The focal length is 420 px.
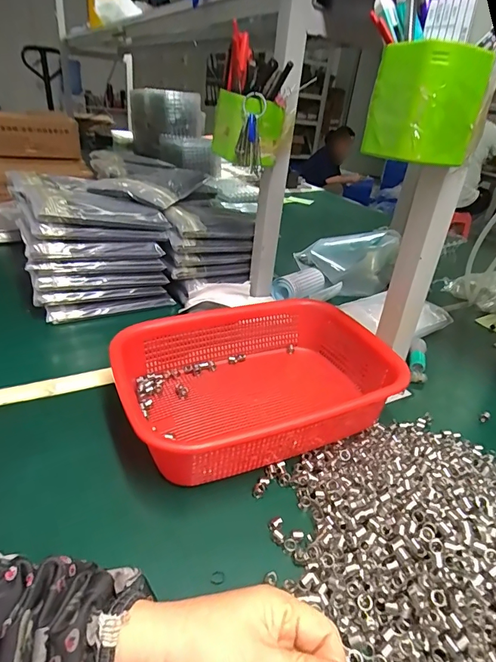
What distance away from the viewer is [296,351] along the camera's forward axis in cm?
56.8

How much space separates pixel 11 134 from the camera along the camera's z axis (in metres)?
1.221

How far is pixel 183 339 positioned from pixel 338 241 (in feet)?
1.641

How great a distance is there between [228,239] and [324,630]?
21.99 inches

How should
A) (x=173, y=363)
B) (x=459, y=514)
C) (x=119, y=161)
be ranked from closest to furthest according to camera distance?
(x=459, y=514) → (x=173, y=363) → (x=119, y=161)

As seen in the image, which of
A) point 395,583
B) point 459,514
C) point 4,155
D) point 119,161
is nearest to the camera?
point 395,583

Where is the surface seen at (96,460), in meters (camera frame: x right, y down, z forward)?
(-0.142, 0.122, 0.396)

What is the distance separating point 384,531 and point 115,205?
0.575 meters

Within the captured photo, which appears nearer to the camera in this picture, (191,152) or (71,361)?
(71,361)

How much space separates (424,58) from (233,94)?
299mm

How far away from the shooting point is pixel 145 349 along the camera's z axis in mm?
482

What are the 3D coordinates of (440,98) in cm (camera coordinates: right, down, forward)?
(14.4, -17.3, 30.6)

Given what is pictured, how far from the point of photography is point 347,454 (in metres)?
0.405

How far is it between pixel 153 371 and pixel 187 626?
31.5 cm

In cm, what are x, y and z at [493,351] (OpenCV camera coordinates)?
(41.4, 3.4, 69.1)

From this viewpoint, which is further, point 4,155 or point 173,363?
point 4,155

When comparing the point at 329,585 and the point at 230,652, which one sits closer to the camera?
the point at 230,652

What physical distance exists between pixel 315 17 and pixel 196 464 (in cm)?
58.5

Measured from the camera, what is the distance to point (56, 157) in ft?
4.313

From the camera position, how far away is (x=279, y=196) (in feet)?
2.146

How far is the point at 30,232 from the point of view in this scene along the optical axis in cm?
57.2

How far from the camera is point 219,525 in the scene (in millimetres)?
351

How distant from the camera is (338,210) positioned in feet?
5.212
